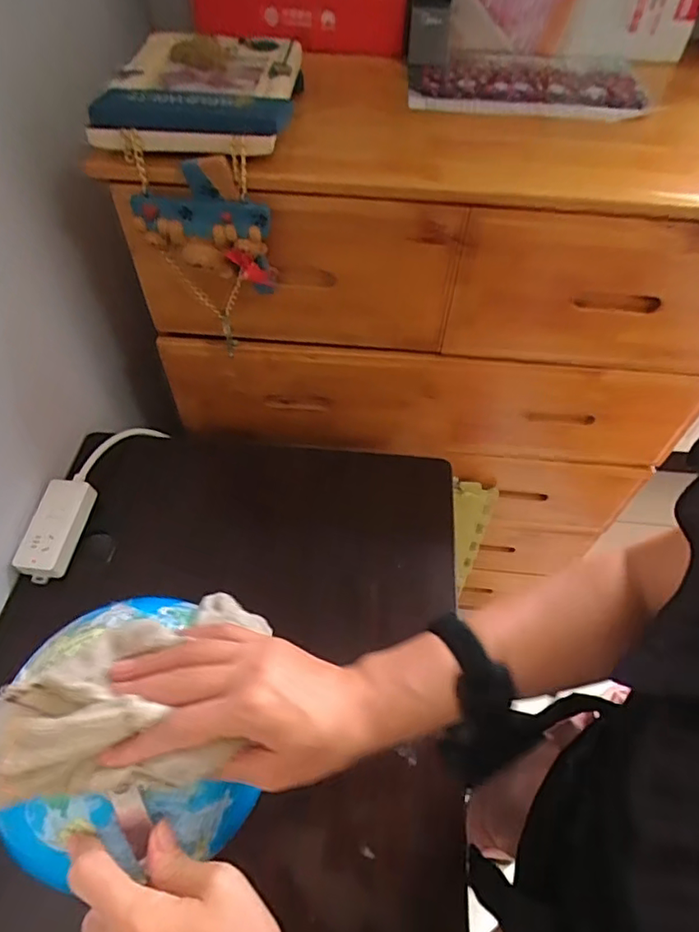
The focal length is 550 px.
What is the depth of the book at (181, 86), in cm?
58.7
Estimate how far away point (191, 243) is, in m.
0.592
